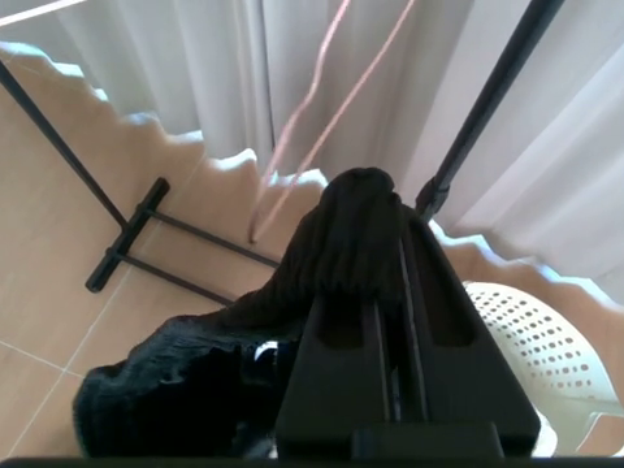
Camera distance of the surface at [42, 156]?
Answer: Estimated at 1.481 metres.
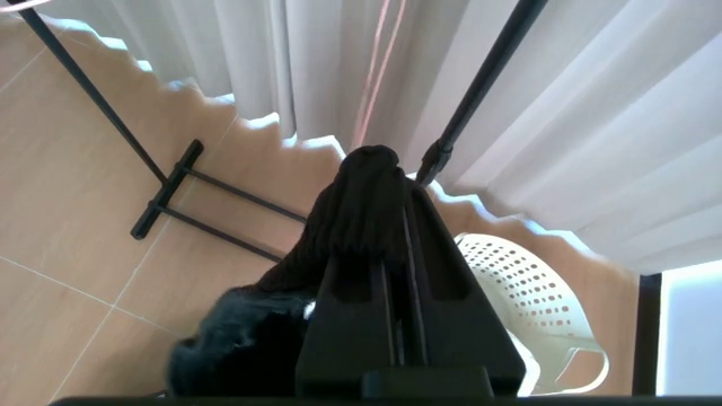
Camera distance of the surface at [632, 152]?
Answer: Estimated at 0.925 metres.
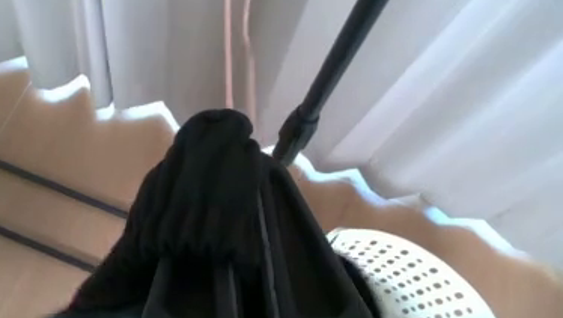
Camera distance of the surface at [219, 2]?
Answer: Estimated at 0.985 metres.
